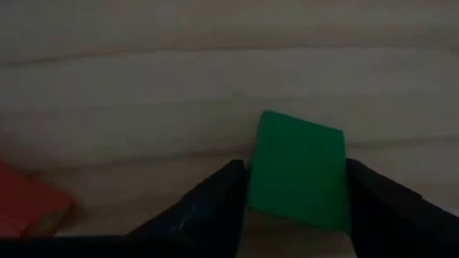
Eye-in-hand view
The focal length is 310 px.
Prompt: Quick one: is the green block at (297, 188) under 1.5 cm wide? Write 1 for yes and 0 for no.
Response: 0

